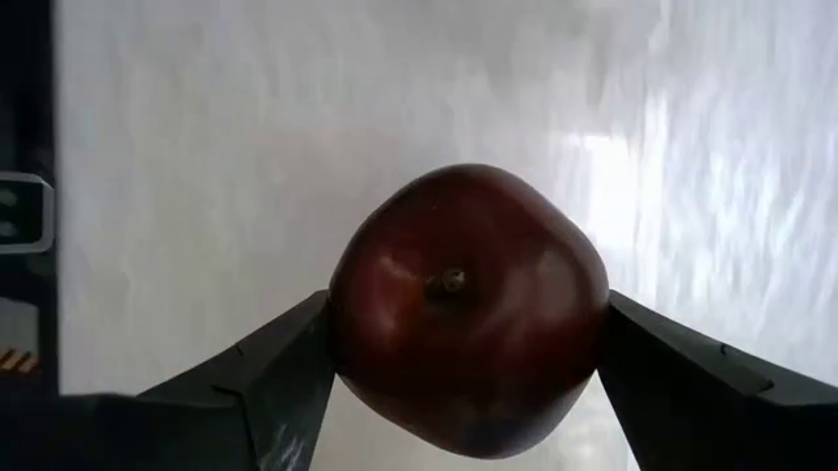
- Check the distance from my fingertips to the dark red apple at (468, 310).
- Around 3 cm to the dark red apple at (468, 310).
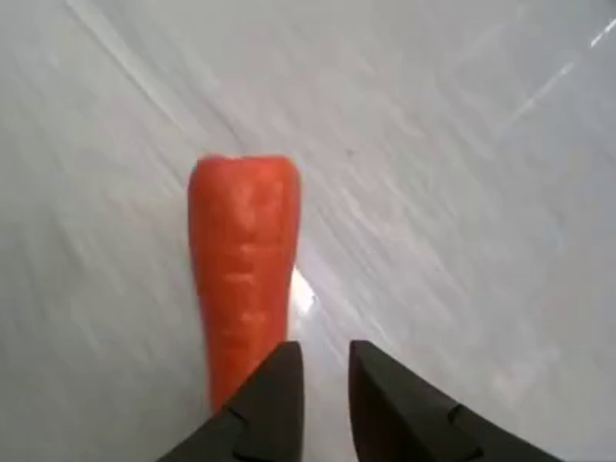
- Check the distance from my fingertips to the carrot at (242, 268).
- Around 6 cm to the carrot at (242, 268).
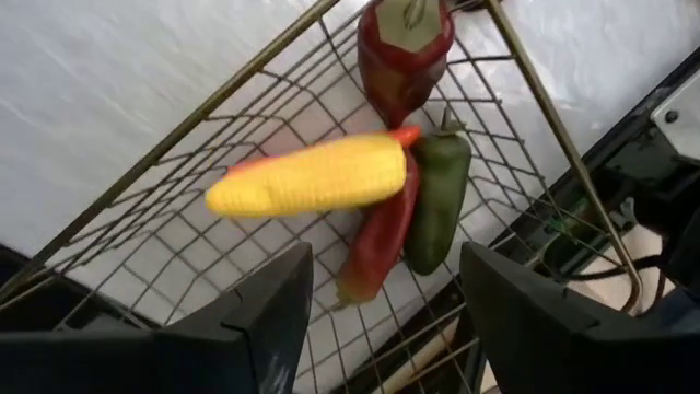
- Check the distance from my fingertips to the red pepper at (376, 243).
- Around 13 cm to the red pepper at (376, 243).
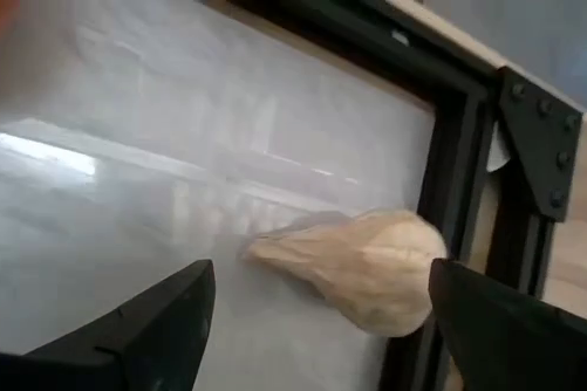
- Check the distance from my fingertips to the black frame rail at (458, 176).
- Around 9 cm to the black frame rail at (458, 176).
